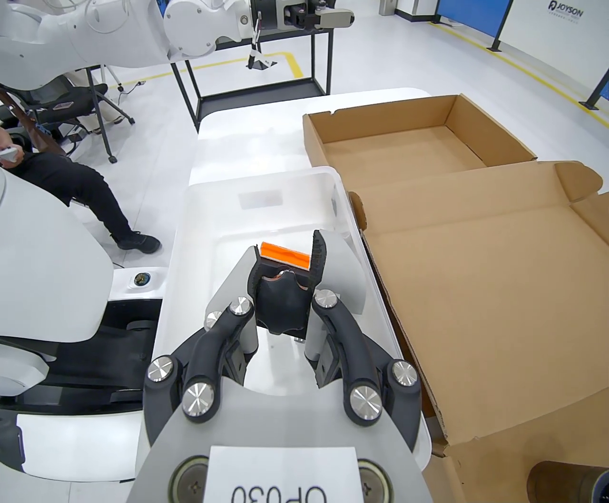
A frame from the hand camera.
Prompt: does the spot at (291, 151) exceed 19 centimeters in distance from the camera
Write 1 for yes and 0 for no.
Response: 1

